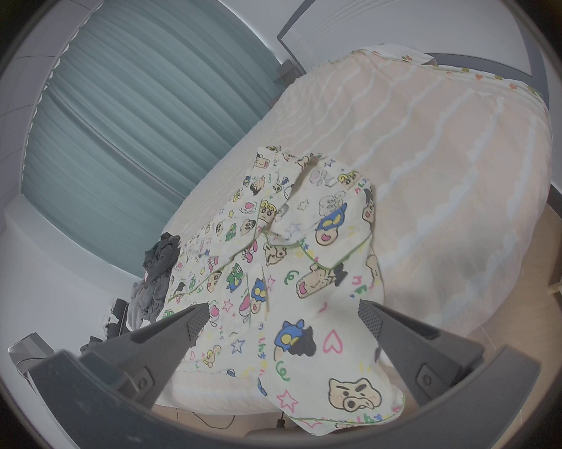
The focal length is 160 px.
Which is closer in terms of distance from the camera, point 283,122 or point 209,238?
point 209,238

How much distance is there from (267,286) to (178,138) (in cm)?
169.1

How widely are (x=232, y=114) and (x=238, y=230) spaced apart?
147.5cm

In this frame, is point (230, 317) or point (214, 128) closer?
point (230, 317)

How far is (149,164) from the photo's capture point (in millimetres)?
1263

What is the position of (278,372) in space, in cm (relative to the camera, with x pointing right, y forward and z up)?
(-0.2, 14.3, -17.2)

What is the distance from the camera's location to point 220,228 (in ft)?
1.436

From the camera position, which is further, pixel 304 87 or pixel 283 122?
pixel 283 122

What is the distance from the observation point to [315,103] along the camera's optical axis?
430mm

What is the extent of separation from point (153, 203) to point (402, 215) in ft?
6.778

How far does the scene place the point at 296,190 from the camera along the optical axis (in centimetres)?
28.9

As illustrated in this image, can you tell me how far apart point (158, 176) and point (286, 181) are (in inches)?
67.43

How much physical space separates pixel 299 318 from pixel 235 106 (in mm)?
1719

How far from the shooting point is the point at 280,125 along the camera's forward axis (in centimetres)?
61.6

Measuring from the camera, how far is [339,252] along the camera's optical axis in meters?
0.173

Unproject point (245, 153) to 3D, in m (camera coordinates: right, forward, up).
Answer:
(-0.184, 0.771, 0.367)

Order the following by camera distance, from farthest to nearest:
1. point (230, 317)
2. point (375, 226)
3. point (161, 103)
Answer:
1. point (161, 103)
2. point (230, 317)
3. point (375, 226)

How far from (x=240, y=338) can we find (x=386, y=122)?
433mm

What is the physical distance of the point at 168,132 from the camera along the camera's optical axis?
3.878 ft

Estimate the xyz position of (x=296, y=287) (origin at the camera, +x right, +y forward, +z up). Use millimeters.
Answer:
(19, 181, -75)

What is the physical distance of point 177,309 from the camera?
1.133ft

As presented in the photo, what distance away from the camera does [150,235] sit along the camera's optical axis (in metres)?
1.667

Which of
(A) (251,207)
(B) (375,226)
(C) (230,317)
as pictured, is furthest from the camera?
(A) (251,207)
